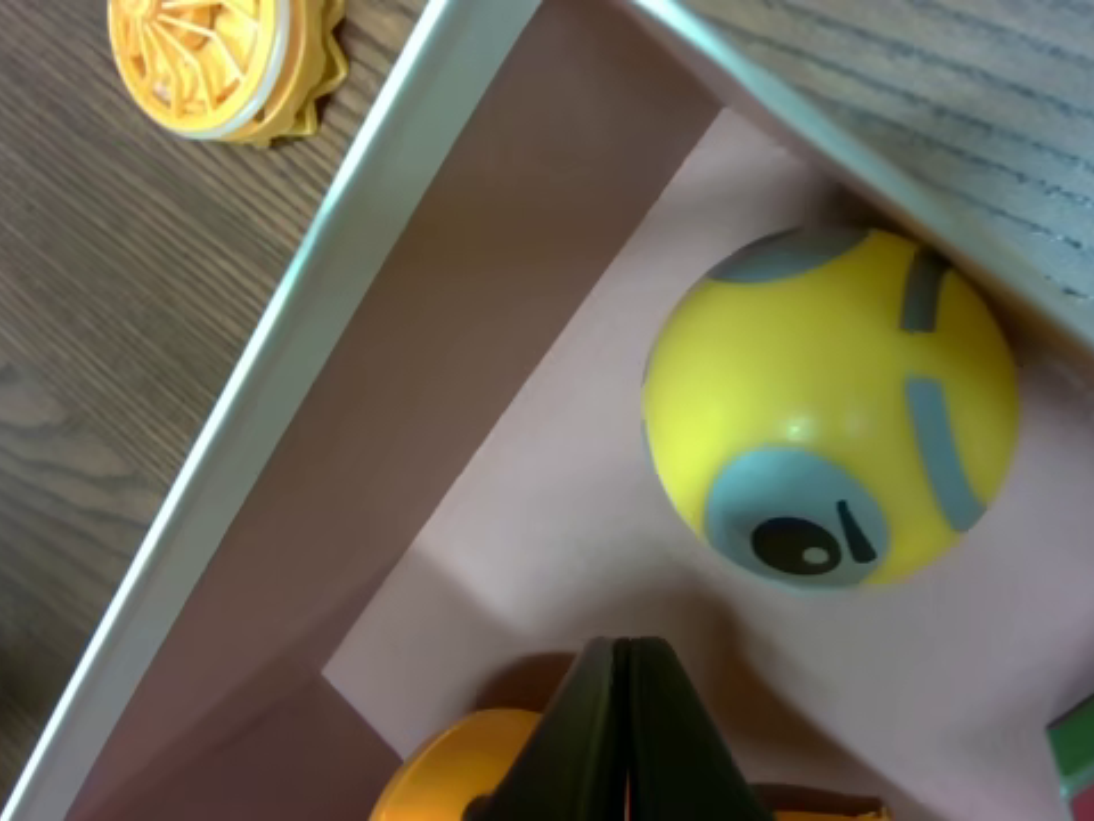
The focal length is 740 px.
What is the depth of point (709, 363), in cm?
10.2
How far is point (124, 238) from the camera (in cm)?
21.4
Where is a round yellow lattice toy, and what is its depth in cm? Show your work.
Location: (229, 64)
Endpoints: (121, 72), (345, 72)
Span in pixels = 345 - 121 = 224 px
Real span: about 5.1 cm
Depth = focal length * real span / span in pixels = 740 * 5.1 / 224 = 16.8 cm
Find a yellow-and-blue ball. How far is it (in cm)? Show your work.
Location: (833, 377)
Endpoints: (643, 408), (1017, 408)
Span in pixels = 1017 - 643 = 374 px
Real span: about 5.2 cm
Depth = focal length * real span / span in pixels = 740 * 5.2 / 374 = 10.3 cm
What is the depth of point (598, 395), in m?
0.169
